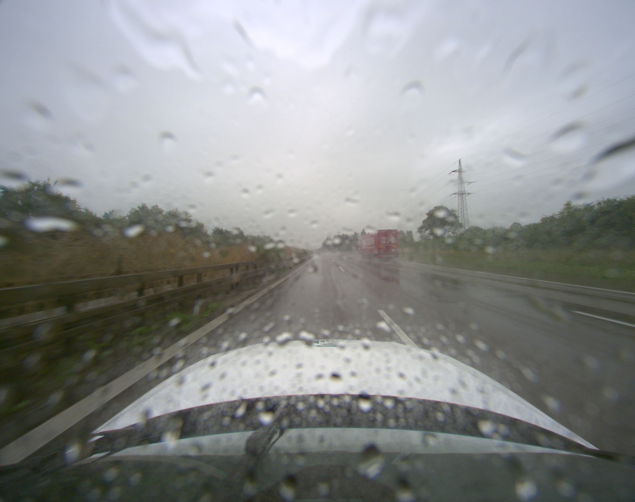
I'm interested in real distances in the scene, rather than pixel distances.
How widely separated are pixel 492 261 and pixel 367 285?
41.6ft

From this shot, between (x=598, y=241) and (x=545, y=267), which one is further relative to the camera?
(x=598, y=241)

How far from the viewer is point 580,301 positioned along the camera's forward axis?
21.6 ft

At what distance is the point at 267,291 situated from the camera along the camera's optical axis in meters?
9.54

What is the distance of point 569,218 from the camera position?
19928mm

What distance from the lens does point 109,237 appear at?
5.87 metres

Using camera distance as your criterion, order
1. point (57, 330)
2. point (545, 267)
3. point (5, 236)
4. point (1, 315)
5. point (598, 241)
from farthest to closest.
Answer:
point (598, 241) > point (545, 267) > point (1, 315) > point (5, 236) > point (57, 330)

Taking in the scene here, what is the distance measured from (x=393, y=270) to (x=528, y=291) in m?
20.4

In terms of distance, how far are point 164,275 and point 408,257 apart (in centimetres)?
2608

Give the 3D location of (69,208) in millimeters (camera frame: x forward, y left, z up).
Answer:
(28879, 30644, 4877)

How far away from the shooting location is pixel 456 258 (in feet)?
94.7

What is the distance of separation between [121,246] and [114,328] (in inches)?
79.8

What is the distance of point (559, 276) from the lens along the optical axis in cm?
1400

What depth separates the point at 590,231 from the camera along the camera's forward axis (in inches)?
667

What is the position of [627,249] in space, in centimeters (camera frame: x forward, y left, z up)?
(1471, -1892, 1)

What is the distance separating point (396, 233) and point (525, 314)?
23628 mm

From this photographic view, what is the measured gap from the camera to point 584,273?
12.6 m

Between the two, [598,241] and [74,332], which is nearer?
[74,332]

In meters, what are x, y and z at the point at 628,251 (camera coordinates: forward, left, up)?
(14.34, -18.52, -0.13)

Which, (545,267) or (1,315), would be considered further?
(545,267)

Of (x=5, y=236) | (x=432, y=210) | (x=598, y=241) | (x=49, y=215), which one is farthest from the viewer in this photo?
(x=432, y=210)

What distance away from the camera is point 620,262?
44.6 ft

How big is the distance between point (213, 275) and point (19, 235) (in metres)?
5.62
